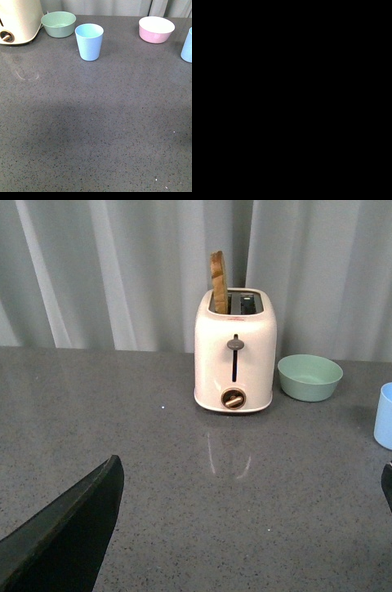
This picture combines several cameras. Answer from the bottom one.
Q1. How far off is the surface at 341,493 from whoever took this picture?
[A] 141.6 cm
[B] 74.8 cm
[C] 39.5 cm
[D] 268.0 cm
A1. C

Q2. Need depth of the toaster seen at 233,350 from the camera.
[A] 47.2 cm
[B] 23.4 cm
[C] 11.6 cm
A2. A

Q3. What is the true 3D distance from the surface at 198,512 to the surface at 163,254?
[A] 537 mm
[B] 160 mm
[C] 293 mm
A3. A

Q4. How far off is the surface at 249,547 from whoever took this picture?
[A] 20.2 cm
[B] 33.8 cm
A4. B

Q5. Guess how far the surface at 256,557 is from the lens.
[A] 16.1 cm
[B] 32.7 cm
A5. B

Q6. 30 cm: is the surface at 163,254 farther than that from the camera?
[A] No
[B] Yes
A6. B

